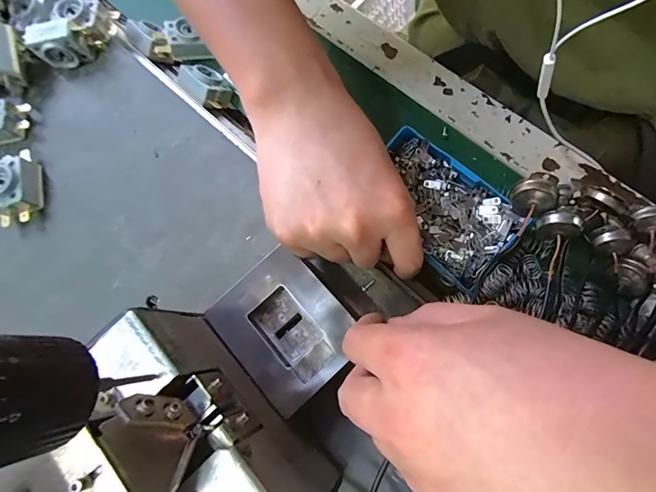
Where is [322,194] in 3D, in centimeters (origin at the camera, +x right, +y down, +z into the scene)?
(-0.2, -2.6, 19.3)

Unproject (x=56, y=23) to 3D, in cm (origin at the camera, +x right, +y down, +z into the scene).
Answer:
(-20.8, -17.4, 31.7)

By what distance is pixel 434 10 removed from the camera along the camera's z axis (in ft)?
1.102

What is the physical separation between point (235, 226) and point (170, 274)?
2.19 inches

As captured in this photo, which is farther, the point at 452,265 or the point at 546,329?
the point at 452,265

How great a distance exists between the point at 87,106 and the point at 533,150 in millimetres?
359

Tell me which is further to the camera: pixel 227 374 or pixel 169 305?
pixel 169 305

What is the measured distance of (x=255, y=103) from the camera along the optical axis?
0.202 m

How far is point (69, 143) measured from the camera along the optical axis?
32.2 centimetres

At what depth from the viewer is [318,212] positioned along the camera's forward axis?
19.3 centimetres

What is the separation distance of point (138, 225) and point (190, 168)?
0.182 feet

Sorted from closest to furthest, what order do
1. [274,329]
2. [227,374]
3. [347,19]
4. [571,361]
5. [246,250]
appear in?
1. [571,361]
2. [227,374]
3. [274,329]
4. [246,250]
5. [347,19]

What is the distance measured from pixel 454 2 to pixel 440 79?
0.055 metres

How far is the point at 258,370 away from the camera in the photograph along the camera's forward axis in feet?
0.717

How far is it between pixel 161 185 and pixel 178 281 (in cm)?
7.5

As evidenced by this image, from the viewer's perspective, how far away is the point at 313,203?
0.634 ft

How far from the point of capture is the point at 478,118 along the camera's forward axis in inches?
11.22

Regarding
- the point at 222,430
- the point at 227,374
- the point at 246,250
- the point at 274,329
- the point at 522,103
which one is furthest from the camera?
the point at 522,103

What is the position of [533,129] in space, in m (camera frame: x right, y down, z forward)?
(0.162, -0.092, 0.274)

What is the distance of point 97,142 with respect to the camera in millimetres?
318

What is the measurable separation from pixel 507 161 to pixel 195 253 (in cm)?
24.1

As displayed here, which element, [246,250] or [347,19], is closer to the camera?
[246,250]

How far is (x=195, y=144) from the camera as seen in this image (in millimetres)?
296
